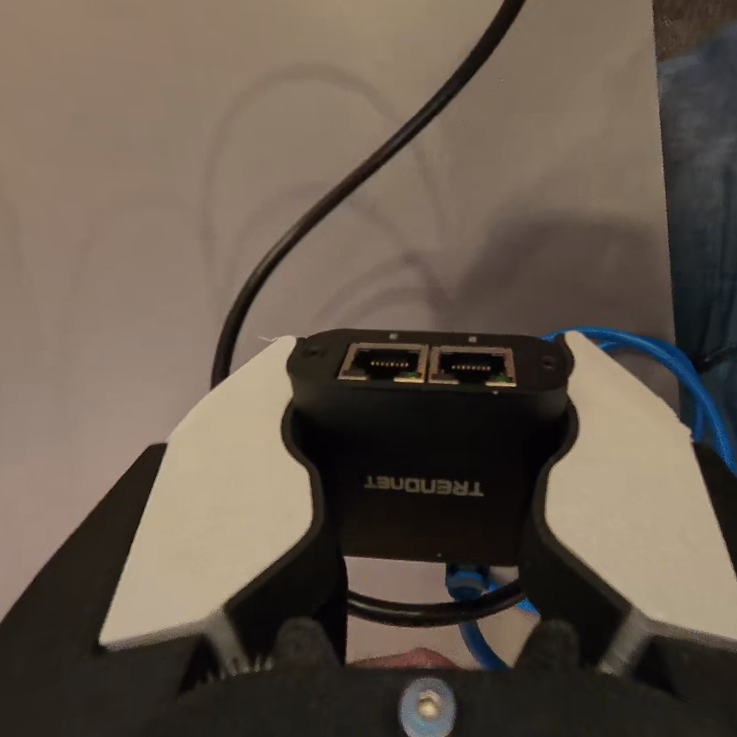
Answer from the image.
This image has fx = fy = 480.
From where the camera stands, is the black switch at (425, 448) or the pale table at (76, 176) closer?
black switch
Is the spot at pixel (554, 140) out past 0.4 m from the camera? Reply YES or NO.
NO
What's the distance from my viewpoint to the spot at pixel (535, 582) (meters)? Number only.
0.070
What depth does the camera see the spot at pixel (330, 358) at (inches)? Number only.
3.8
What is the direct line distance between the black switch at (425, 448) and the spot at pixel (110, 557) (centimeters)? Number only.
5.3
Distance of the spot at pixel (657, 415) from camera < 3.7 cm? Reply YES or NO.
NO
